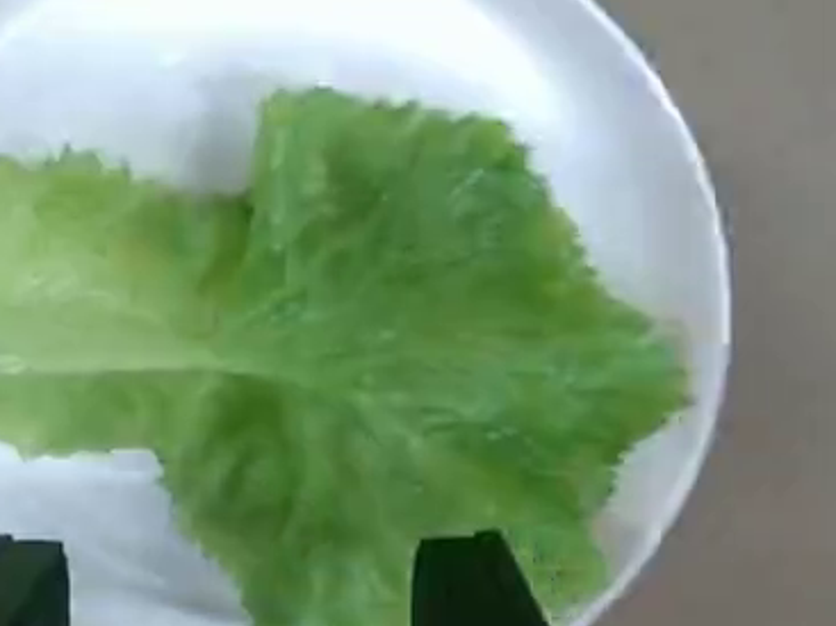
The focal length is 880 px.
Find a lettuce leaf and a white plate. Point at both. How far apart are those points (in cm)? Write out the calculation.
Lettuce leaf: at (370, 356), depth ≈ 17.8 cm
White plate: at (126, 30), depth ≈ 16.0 cm
Gap in the image plane ≈ 7.6 cm
Depth gap = 17.8 - 16.0 = 1.8 cm
Distance = √(gap in the image plane² + depth gap²) = √(7.6² + 1.8²) = 7.8 cm
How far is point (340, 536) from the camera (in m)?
0.18
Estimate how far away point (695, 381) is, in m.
0.19
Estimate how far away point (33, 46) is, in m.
0.16
